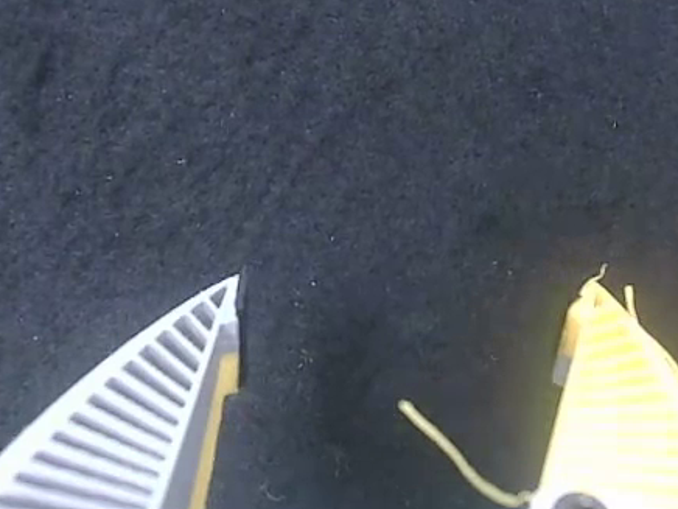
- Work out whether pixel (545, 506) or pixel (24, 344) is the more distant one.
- pixel (24, 344)
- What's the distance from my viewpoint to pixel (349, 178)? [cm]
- around 19.2 cm
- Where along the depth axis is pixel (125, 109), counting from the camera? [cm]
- around 18.5 cm
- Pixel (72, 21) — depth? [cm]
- around 18.8 cm
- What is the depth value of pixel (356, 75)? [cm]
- around 20.1 cm
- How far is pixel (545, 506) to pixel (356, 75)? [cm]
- around 14.5 cm
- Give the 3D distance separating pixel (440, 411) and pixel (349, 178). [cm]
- around 6.5 cm
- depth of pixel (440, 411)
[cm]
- around 18.2 cm
